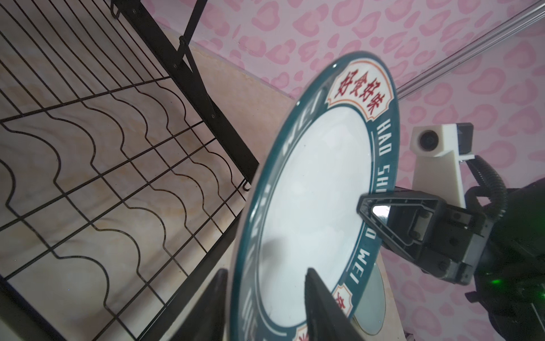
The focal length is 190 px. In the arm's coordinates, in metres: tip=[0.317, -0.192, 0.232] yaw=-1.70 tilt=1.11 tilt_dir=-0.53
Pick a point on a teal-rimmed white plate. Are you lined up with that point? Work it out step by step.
Teal-rimmed white plate: pixel (332, 159)
Where the gripper would land if it went straight down: (159, 283)
Offset right in the picture ≈ 0.044 m
Offset up in the picture ≈ 0.071 m
Picture right, in the arm's axes = (cos(yaw), sin(yaw)) = (cos(-1.70), sin(-1.70)) = (-0.129, -0.992)
Picture up, in the arm's axes = (-sin(yaw), cos(yaw)) = (0.992, -0.129)
Move = offset right × picture right + offset up × picture up = 0.044 × (-0.129, -0.992) + 0.071 × (0.992, -0.129) = (0.065, -0.053) m
Target = tip + move = (0.317, -0.192) + (0.065, -0.053) = (0.382, -0.245) m
Length of the move = √(0.065² + (-0.053)²) = 0.084 m
Lined up (within 0.02 m)? 0.084 ≥ 0.02, so no
